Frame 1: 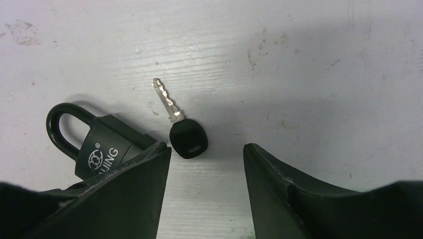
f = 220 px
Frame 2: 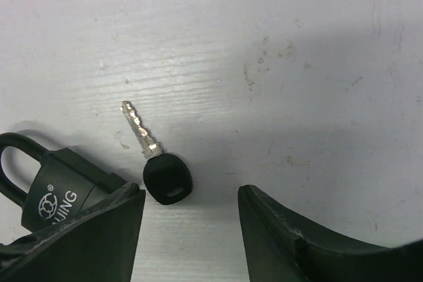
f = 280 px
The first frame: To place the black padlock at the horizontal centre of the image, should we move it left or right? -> right
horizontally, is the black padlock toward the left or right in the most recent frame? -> left
